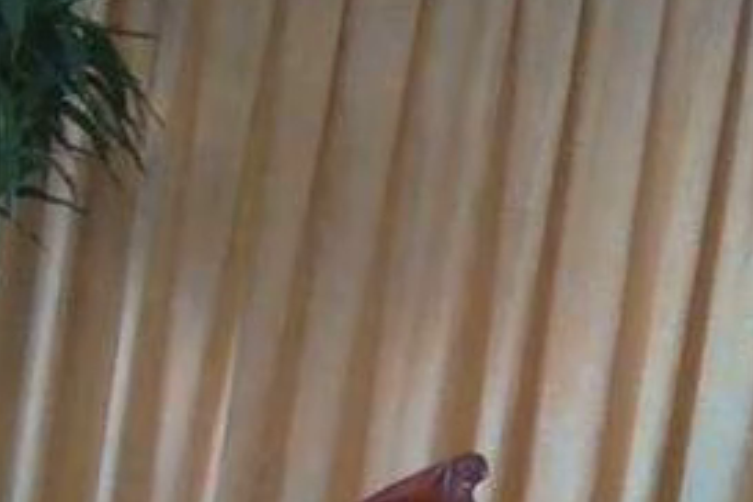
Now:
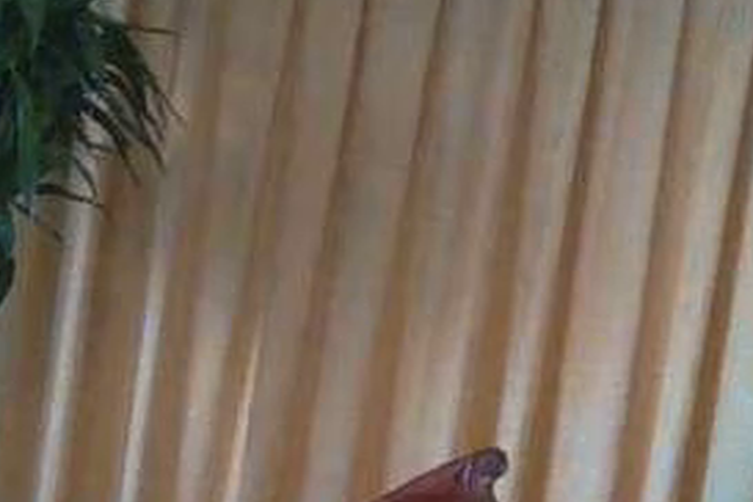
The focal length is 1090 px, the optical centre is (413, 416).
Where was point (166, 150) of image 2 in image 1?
[145, 152]
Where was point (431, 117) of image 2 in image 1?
[412, 121]
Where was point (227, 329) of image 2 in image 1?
[207, 332]
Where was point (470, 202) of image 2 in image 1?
[450, 207]
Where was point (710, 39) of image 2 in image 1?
[688, 47]
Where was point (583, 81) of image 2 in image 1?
[563, 87]
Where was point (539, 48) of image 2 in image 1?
[519, 53]
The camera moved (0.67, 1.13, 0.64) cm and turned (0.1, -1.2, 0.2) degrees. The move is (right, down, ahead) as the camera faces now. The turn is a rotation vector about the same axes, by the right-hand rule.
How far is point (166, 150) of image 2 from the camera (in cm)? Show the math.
Same point in image 1: (145, 152)
Lens distortion: small
Corrected for the turn = (145, 152) rotated by (-0.1, 1.2, -0.2) degrees = (168, 156)
Parallax in y = 156 - 150 = 6 px, too small to triangulate
Depth by eye ≈ 252.3 cm
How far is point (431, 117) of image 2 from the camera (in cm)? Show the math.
Same point in image 1: (412, 121)
Lens distortion: small
Corrected for the turn = (412, 121) rotated by (-0.1, 1.2, -0.2) degrees = (434, 123)
Parallax in y = 123 - 117 = 6 px, too small to triangulate
Depth by eye ≈ 244.9 cm
